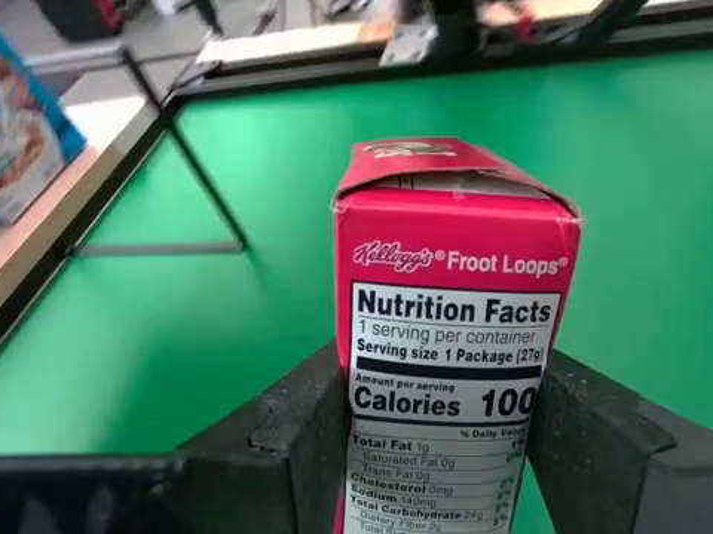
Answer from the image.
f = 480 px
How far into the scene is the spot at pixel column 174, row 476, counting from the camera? 36mm
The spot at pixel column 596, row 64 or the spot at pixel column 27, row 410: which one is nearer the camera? The spot at pixel column 27, row 410
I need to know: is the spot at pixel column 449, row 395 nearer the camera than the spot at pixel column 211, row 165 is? Yes
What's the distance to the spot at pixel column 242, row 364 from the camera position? 347mm
